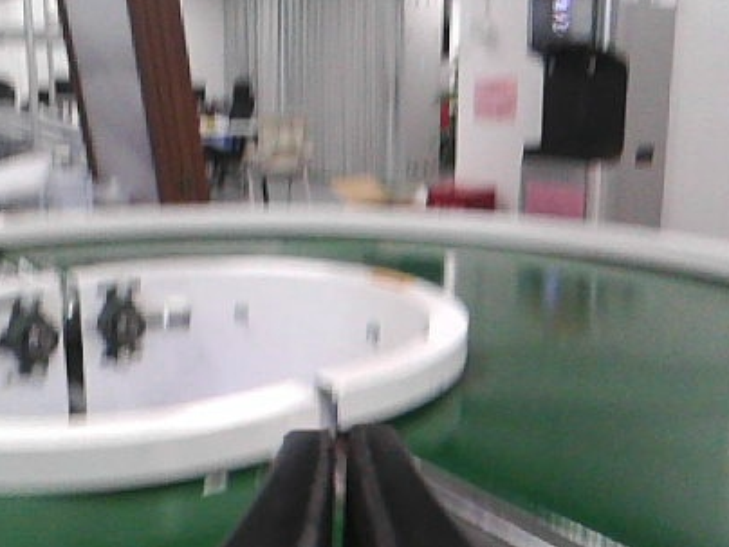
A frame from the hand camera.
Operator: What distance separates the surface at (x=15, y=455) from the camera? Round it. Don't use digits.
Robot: sixty centimetres
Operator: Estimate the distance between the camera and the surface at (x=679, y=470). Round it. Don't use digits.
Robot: sixty-five centimetres
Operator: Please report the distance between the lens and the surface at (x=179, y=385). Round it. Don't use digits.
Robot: one hundred seventeen centimetres
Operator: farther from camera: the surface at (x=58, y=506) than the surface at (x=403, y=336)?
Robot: nope
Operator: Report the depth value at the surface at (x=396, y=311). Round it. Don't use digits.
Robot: one hundred four centimetres
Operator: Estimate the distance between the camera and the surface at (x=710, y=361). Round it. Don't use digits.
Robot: ninety-one centimetres
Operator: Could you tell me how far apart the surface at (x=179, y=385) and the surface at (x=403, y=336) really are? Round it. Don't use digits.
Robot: thirty-four centimetres
